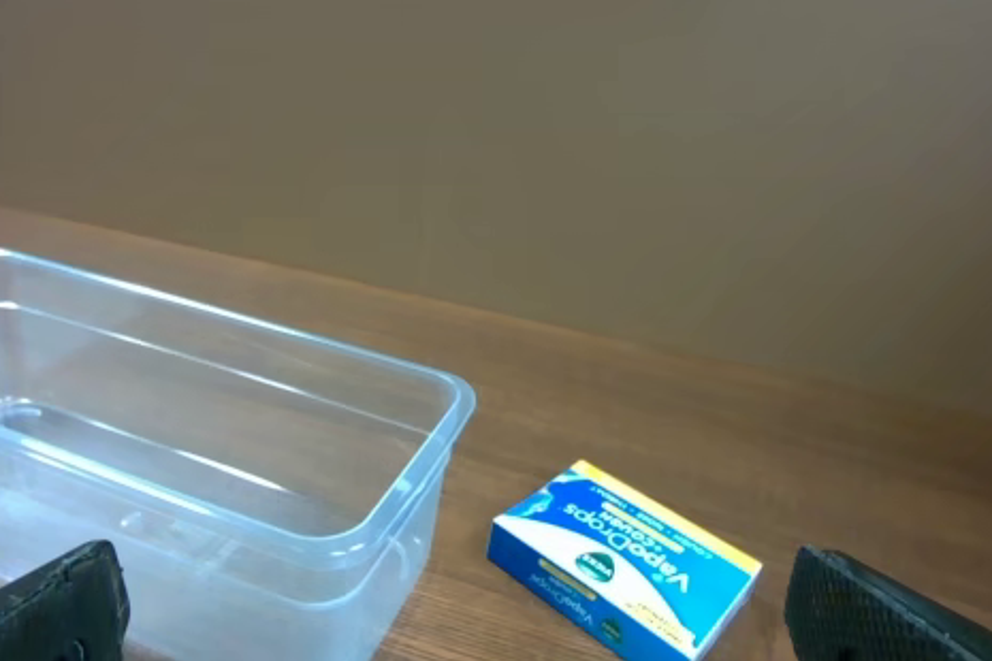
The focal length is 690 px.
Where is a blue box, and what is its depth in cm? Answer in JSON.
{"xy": [626, 566], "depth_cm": 33.1}
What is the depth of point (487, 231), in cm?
61.9
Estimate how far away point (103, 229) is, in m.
0.725
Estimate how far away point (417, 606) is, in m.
0.328
